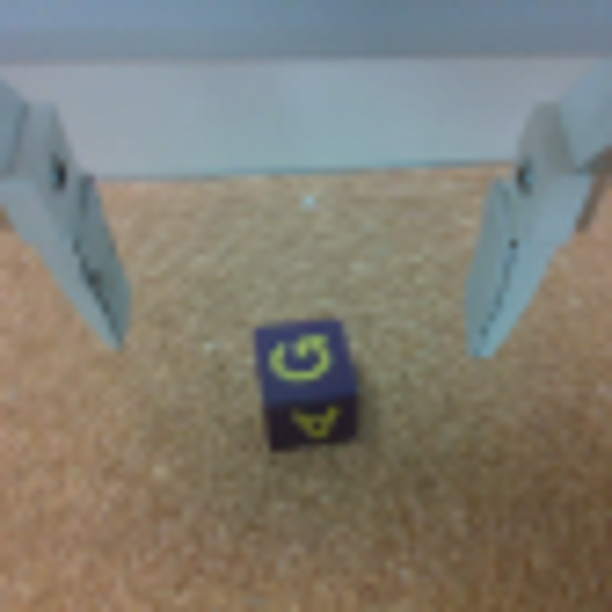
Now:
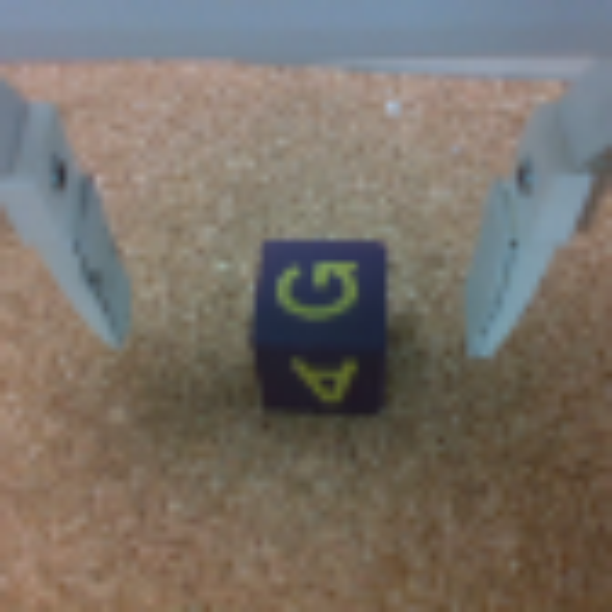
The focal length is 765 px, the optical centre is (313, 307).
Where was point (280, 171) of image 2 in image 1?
[234, 264]
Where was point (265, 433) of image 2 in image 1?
[274, 467]
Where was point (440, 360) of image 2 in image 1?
[388, 394]
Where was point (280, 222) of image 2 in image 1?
[245, 308]
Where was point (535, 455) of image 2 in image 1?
[466, 451]
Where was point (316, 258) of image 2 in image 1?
[296, 336]
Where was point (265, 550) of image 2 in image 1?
[293, 552]
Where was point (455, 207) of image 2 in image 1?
[374, 277]
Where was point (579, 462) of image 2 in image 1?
[495, 450]
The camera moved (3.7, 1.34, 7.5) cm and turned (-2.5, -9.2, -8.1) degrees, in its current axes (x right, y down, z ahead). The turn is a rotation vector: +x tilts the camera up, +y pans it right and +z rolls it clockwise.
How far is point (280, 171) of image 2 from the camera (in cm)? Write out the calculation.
In image 1: (234, 264)
Lens distortion: small
Without the rotation = (234, 264) rotated by (2.5, 9.2, 8.1) degrees = (366, 229)
Parallax in x = 366 − 280 = 86 px
Pixels from centre = 366 − 313 = 53 px
Depth = (focal length × move right − pixels from centre × move ahead) / parallax = (765 × 3.7 − 53 × 7.5) / 86 = (2830.5 − 397.5) / 86 = 2433 / 86 = 28.3 cm
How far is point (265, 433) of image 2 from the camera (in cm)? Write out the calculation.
In image 1: (274, 467)
Lens distortion: small
Without the rotation = (274, 467) rotated by (2.5, 9.2, 8.1) degrees = (377, 434)
Parallax in x = 377 − 265 = 112 px
Pixels from centre = 377 − 313 = 64 px
Depth = (focal length × move right − pixels from centre × move ahead) / parallax = (765 × 3.7 − 64 × 7.5) / 112 = (2830.5 − 480) / 112 = 2350.5 / 112 = 21.0 cm
